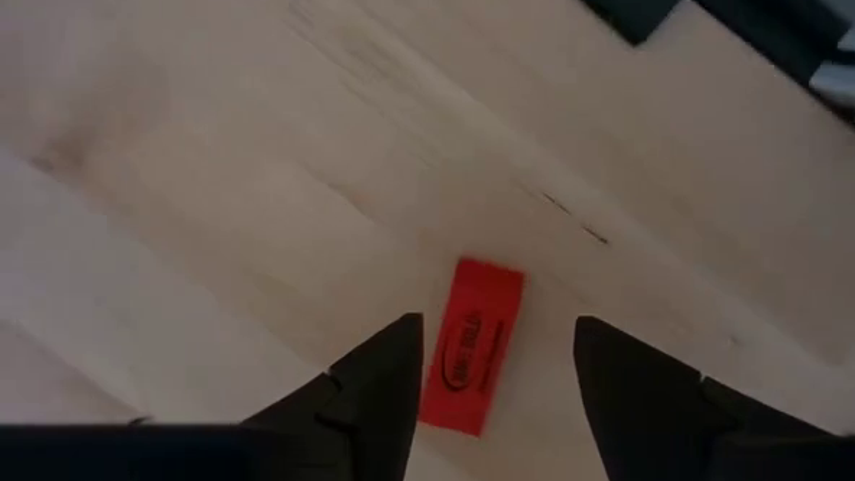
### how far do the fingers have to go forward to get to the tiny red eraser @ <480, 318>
Estimated 1.1 in.

